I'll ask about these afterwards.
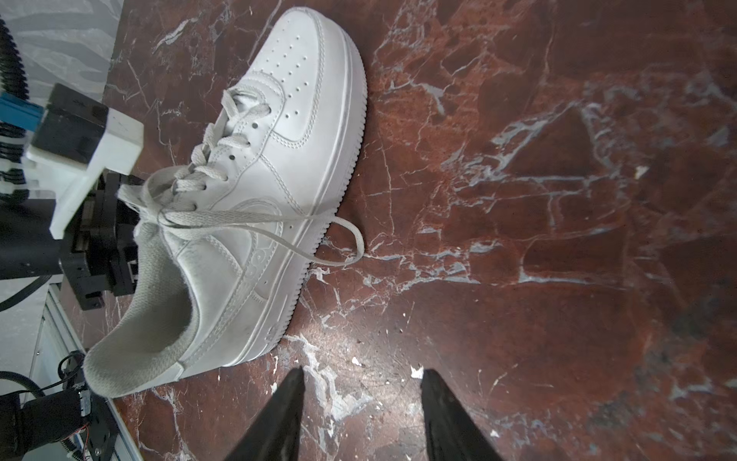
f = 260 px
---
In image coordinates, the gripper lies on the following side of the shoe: right.
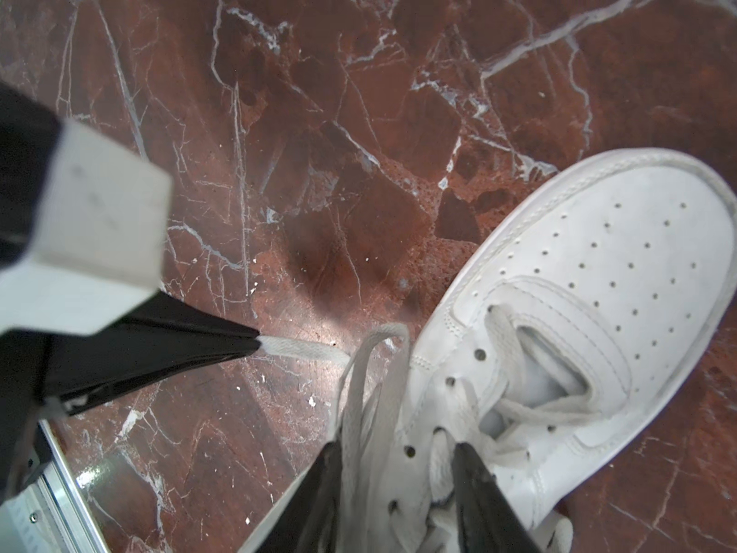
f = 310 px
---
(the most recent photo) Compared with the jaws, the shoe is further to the right in the image.
